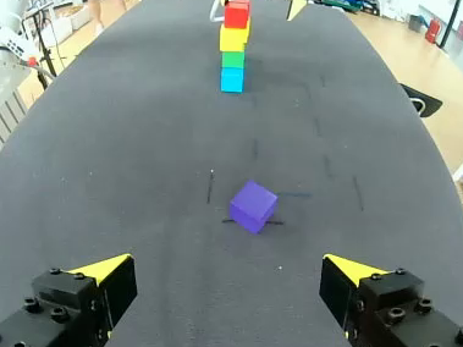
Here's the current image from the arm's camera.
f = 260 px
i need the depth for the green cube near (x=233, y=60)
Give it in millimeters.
329 millimeters.

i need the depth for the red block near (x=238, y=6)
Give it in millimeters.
288 millimeters.

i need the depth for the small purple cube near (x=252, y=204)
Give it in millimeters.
213 millimeters.

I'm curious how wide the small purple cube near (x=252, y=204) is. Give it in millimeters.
34 millimeters.

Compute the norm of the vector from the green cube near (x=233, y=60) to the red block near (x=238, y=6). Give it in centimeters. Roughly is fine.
8 centimeters.

